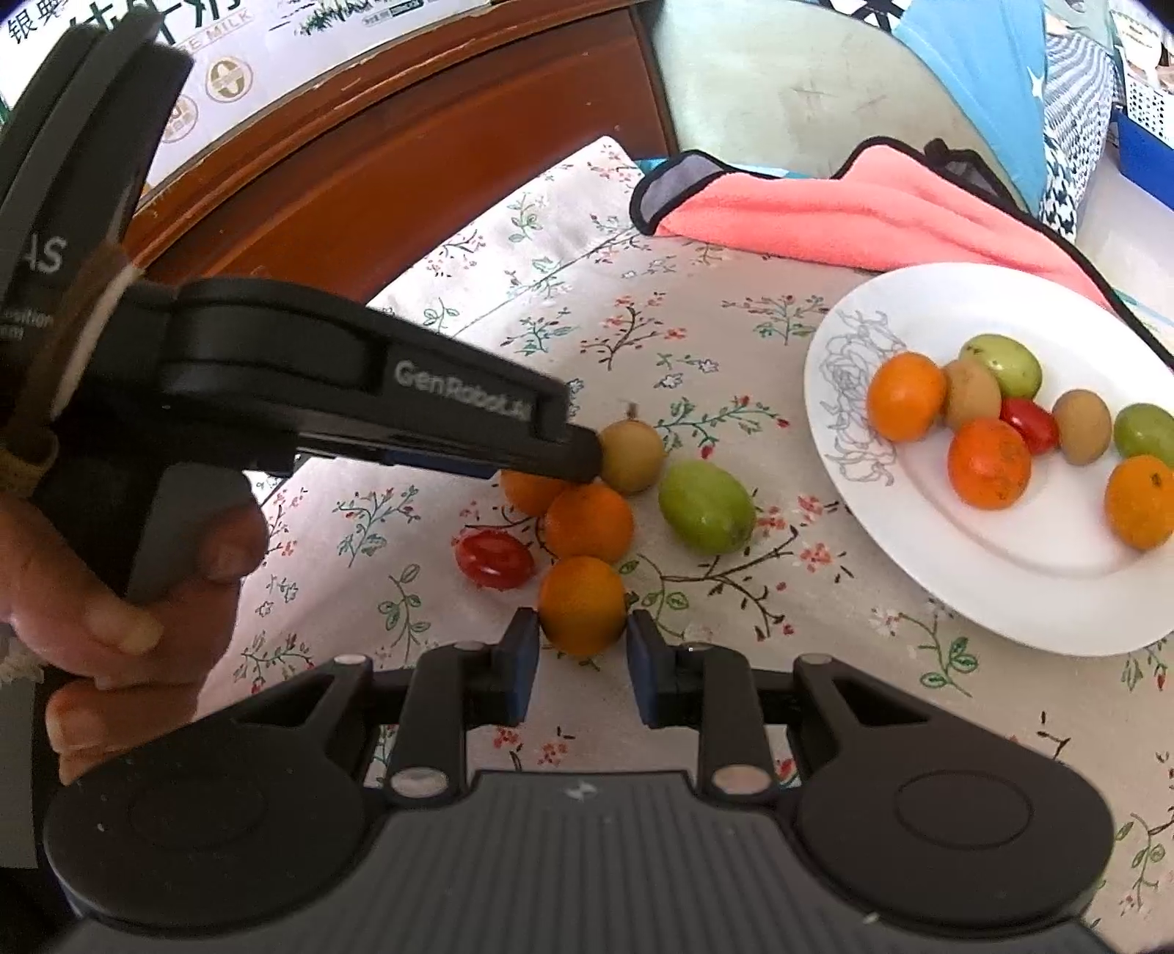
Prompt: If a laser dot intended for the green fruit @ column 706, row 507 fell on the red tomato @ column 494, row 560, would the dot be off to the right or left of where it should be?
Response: left

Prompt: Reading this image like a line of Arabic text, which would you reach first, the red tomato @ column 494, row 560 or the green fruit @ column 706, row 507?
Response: the green fruit

